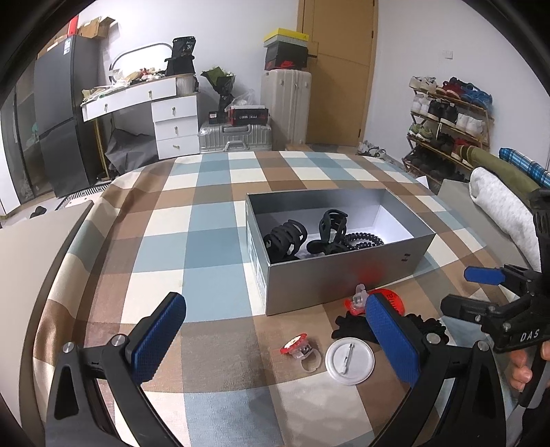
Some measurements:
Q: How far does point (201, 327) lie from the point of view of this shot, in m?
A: I'd estimate 0.160 metres.
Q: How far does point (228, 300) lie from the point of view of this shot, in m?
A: I'd estimate 0.184 metres.
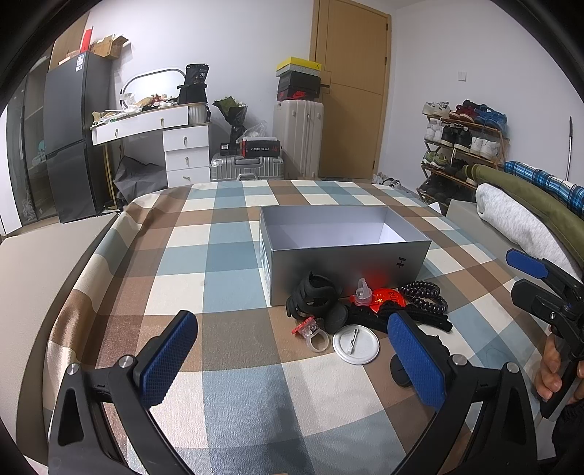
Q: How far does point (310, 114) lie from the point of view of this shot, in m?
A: I'd estimate 1.413 metres.
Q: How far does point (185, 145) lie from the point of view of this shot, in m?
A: I'd estimate 1.345 metres.
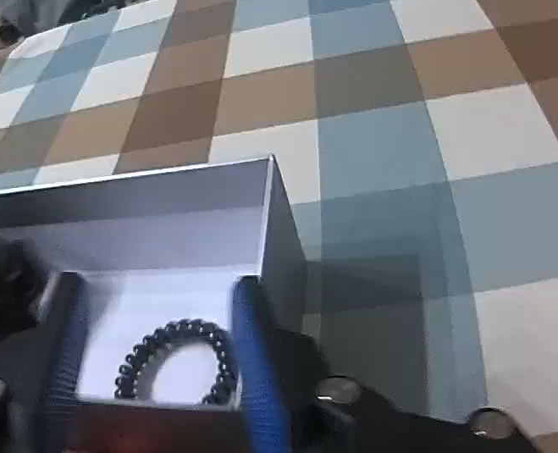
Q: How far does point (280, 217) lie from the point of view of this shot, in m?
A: I'd estimate 0.190 metres.
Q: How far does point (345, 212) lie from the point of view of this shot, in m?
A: I'd estimate 0.250 metres.
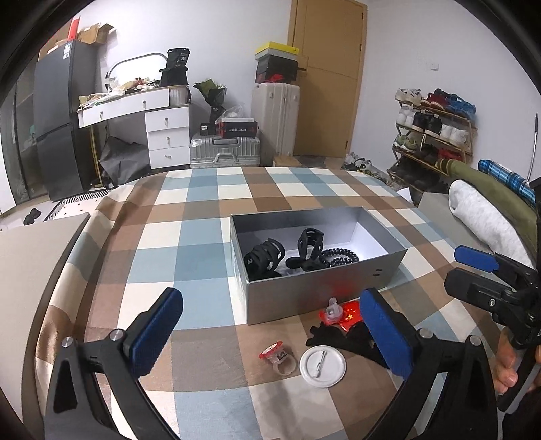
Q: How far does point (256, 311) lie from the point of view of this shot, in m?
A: I'd estimate 0.176 metres.
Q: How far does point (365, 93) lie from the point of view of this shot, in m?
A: I'd estimate 1.779 metres.
